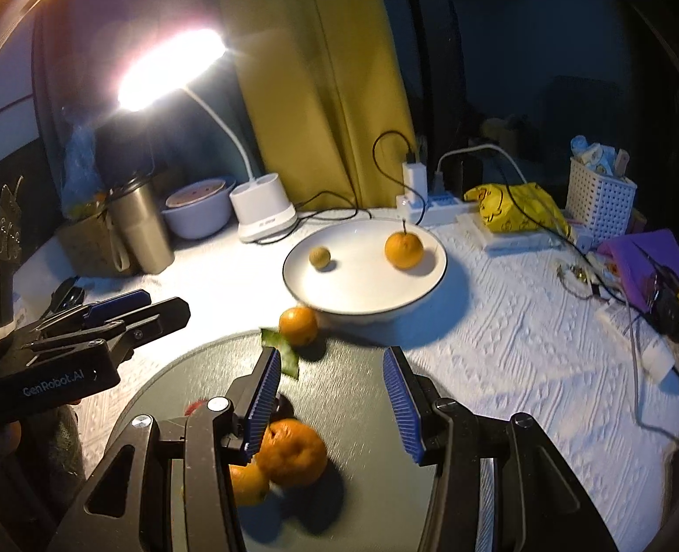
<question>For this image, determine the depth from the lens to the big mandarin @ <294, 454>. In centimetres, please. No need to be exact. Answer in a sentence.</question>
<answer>I'd estimate 13 cm.</answer>
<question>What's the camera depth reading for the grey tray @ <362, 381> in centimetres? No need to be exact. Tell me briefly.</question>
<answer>Maybe 20 cm.</answer>
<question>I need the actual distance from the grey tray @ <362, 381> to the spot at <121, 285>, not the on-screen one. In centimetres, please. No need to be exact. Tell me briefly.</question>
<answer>Roughly 44 cm.</answer>
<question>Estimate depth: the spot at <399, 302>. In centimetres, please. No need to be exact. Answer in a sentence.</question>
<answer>It's 26 cm away.</answer>
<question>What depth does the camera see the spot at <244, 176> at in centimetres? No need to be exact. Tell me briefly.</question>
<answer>43 cm or so.</answer>
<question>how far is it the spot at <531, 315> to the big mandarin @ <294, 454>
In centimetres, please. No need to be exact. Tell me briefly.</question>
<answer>24 cm or so.</answer>
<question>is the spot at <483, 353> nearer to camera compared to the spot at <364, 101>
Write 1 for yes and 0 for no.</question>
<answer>1</answer>
